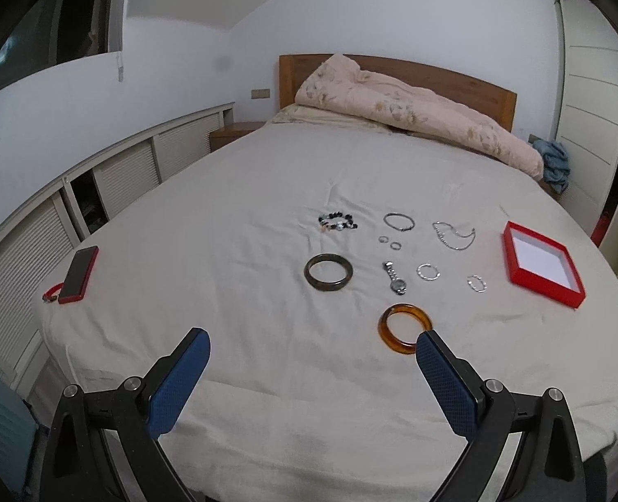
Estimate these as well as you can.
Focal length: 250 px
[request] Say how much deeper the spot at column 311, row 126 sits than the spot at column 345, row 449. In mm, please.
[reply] 1169
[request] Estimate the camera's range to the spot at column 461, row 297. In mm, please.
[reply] 341
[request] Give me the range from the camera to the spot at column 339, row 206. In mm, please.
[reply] 557
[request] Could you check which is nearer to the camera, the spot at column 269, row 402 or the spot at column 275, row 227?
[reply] spot at column 269, row 402
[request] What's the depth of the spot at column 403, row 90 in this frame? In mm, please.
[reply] 1306
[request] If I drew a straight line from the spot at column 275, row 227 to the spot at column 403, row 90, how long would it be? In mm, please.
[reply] 1444
